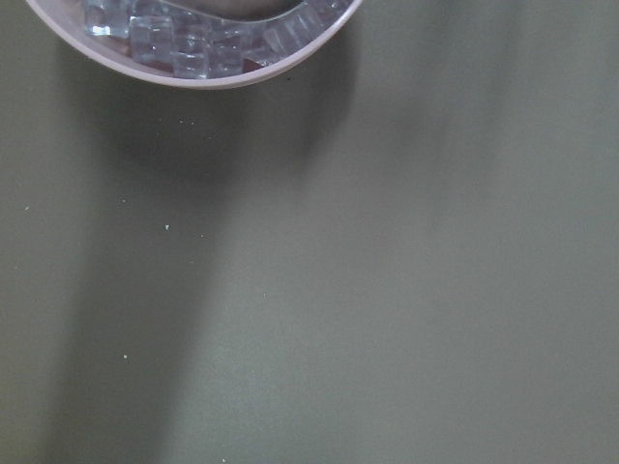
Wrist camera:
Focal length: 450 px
[INFO] measured depth of the point at [151, 48]: 0.257 metres
[INFO] the point at [103, 285] camera range: 0.317 metres
[INFO] the point at [487, 433] camera distance: 0.327 metres
[INFO] measured depth of the point at [356, 219]: 0.315 metres
[INFO] the point at [3, 268] distance to camera: 0.315 metres
